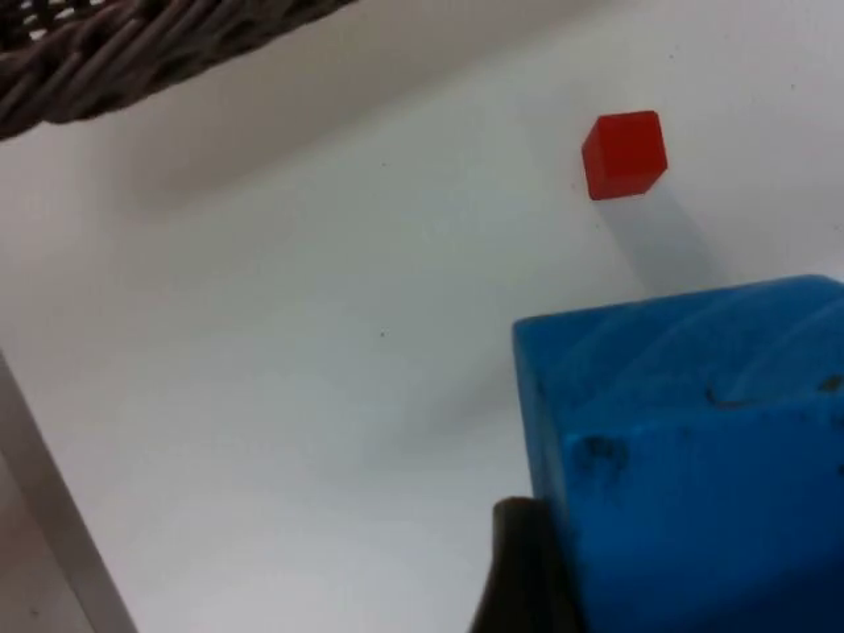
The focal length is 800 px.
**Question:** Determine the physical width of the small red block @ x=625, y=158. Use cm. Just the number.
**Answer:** 3.6

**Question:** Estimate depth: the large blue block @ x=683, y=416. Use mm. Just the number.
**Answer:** 86

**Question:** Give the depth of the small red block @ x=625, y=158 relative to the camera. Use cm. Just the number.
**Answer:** 35.7

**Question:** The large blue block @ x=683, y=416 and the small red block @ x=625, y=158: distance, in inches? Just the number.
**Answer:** 11.5

